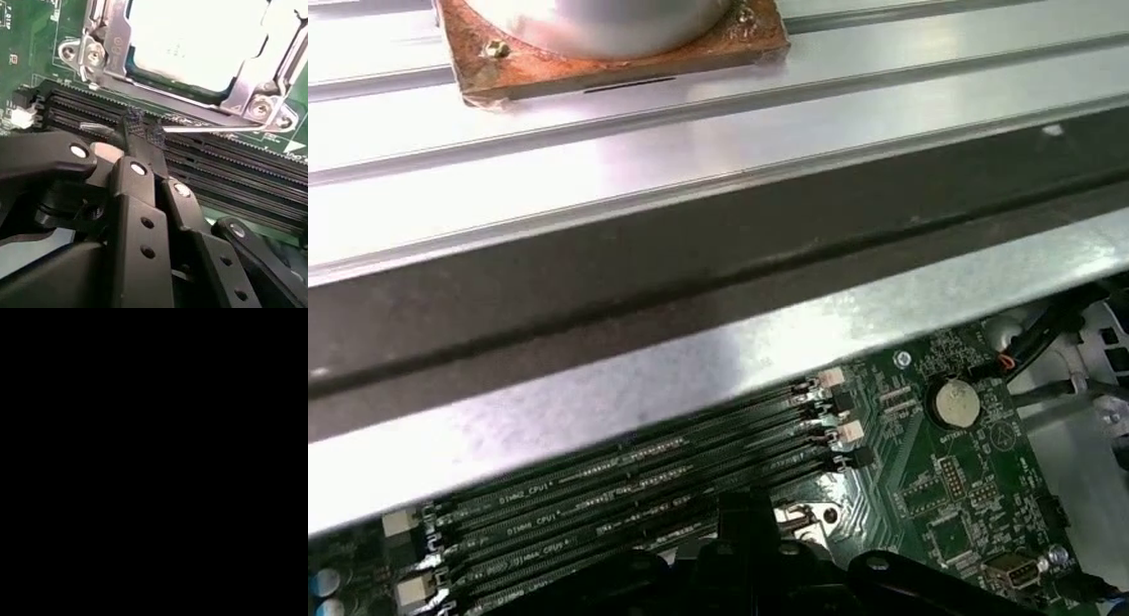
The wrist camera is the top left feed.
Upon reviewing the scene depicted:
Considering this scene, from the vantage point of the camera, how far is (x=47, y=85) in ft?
0.58

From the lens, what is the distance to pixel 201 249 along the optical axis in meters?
0.10

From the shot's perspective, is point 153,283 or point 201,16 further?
point 201,16

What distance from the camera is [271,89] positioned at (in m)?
0.16

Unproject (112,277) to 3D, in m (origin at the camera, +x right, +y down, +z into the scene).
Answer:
(-0.008, 0.022, 0.072)

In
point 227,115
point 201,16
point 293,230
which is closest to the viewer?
point 201,16

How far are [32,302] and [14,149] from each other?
1.67 inches

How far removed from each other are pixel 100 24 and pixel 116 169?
6.8cm

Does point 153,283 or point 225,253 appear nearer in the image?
point 153,283

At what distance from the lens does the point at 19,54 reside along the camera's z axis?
0.573 ft

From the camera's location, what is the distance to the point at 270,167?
183 millimetres

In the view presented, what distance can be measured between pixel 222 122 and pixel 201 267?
0.09 meters

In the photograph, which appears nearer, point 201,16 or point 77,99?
point 201,16

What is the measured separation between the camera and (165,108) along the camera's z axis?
176mm

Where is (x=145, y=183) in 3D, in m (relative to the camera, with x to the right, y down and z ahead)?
(-0.002, 0.008, 0.115)

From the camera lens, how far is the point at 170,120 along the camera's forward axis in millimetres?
180

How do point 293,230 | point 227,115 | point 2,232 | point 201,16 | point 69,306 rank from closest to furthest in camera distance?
point 69,306 → point 2,232 → point 201,16 → point 227,115 → point 293,230

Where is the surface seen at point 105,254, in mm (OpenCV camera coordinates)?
(-10, 21, 84)

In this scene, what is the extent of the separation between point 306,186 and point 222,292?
0.380 feet

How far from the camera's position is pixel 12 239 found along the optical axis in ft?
0.33

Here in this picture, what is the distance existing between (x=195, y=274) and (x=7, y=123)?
0.14 m

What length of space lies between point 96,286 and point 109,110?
11.4 centimetres

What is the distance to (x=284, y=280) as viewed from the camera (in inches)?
4.25
